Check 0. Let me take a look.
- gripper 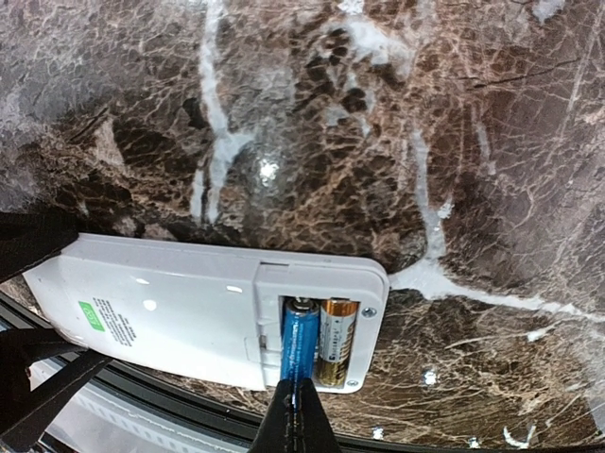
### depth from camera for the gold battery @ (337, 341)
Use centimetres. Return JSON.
{"answer_cm": 8.9}

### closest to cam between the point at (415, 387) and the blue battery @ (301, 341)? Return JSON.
{"answer": "blue battery @ (301, 341)"}

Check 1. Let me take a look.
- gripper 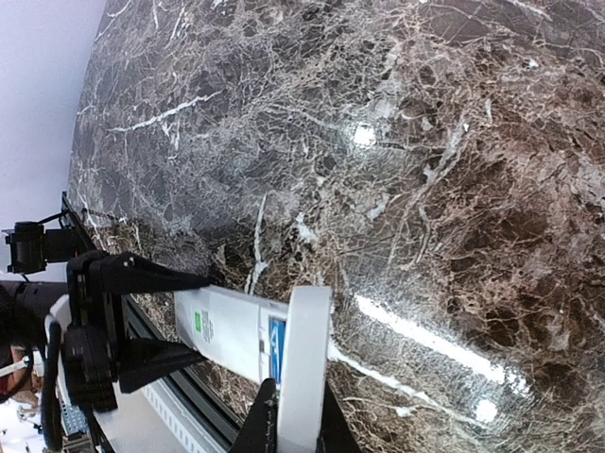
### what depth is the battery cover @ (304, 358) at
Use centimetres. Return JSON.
{"answer_cm": 7.0}

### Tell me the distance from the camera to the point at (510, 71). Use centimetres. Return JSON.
{"answer_cm": 10.9}

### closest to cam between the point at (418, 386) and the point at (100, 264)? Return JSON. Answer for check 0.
{"answer": "point at (100, 264)"}

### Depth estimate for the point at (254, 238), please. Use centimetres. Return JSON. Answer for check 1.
{"answer_cm": 21.2}

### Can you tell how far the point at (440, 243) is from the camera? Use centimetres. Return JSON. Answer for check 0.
{"answer_cm": 8.3}

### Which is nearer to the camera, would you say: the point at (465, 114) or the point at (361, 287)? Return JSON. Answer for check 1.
{"answer": "point at (465, 114)"}

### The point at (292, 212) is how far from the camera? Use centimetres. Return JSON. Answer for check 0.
{"answer_cm": 8.6}

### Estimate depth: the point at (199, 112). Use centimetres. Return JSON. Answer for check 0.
{"answer_cm": 7.6}

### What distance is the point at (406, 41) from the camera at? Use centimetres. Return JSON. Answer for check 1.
{"answer_cm": 13.9}

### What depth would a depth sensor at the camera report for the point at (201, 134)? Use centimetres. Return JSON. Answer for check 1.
{"answer_cm": 24.7}

